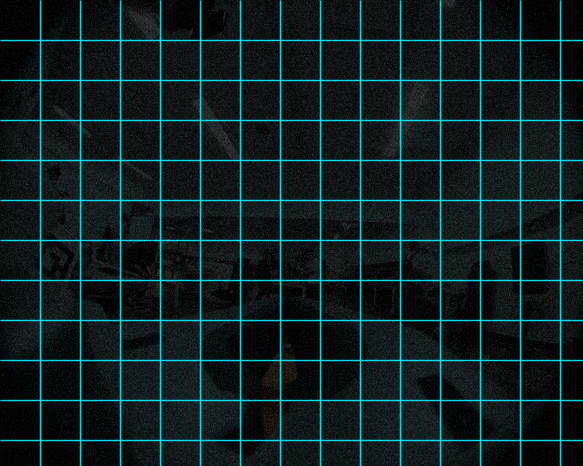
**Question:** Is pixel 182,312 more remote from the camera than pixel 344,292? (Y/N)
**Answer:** N.

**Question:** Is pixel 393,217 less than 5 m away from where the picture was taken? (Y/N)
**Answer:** Y.

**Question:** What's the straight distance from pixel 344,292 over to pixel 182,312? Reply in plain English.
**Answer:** Going straight from pixel 344,292 to pixel 182,312 covers 5.59 m.

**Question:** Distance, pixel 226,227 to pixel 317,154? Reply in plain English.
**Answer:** The 3D distance between pixel 226,227 and pixel 317,154 comes to 4.94 m.

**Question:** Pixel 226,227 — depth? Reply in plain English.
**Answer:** The camera is separated from pixel 226,227 by 5.85 m.

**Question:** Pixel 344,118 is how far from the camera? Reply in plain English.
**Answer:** The distance from the camera to pixel 344,118 comes out to 1.49 m.

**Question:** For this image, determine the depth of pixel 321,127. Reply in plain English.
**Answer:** From the viewpoint of this photo, pixel 321,127 is 2.16 m away.

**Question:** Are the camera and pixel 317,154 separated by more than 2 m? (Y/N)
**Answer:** Y.

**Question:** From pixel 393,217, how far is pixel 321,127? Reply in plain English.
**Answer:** The distance of pixel 393,217 from pixel 321,127 is about 2.42 m.

